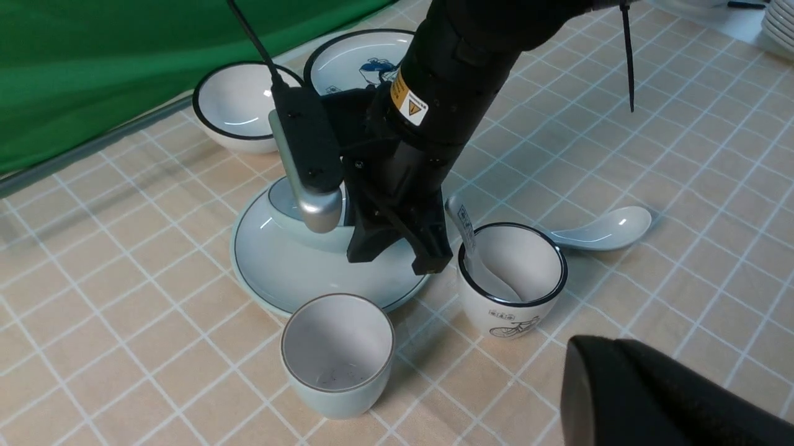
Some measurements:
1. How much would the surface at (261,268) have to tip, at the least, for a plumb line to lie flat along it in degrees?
75 degrees
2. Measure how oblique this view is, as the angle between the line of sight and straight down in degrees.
42 degrees
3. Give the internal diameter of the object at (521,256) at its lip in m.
0.072m
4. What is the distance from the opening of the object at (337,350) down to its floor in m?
0.069m
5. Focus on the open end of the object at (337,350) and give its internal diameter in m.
0.067m
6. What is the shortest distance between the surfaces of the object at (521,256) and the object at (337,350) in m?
0.058m
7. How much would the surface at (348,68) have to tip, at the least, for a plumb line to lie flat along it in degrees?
81 degrees
